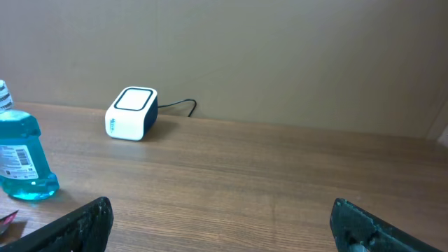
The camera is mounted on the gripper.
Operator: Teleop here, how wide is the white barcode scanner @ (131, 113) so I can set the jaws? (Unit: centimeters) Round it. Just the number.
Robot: 11
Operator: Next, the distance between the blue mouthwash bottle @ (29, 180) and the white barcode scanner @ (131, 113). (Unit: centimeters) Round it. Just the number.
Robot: 22
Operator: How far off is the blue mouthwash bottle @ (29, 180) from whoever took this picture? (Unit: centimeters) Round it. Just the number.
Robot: 32
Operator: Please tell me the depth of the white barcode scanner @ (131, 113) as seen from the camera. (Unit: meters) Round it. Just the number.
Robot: 0.49
